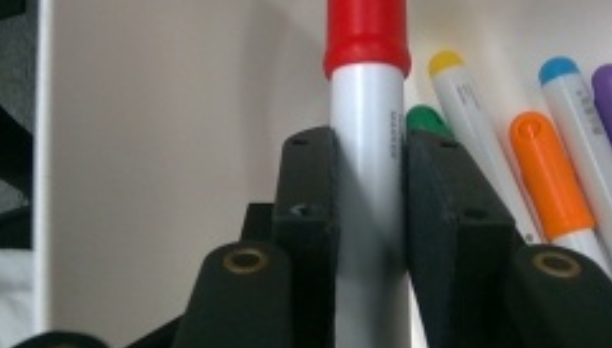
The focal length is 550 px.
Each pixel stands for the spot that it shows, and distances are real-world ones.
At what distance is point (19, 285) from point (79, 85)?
0.939ft

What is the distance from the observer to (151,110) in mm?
124

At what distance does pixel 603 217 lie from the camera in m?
0.19

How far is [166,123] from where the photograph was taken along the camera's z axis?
129 mm

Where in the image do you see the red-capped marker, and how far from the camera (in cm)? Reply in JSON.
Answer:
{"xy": [364, 19], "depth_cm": 9.6}

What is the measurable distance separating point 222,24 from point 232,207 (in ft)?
0.18

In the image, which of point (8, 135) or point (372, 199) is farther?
point (8, 135)

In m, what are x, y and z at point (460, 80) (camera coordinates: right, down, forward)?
(0.061, -0.037, 0.215)

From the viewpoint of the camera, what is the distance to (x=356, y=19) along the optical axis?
96mm

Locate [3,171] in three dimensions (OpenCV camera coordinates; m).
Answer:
(-0.263, -0.003, 0.484)

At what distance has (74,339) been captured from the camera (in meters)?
0.06

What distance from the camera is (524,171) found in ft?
0.66

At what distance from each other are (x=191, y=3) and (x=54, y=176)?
0.08m

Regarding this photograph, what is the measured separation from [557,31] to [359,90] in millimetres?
150

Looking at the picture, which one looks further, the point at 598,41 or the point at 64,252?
the point at 598,41

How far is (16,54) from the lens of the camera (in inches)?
44.84

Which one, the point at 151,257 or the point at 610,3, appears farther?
the point at 610,3

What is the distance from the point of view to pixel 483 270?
0.236 ft
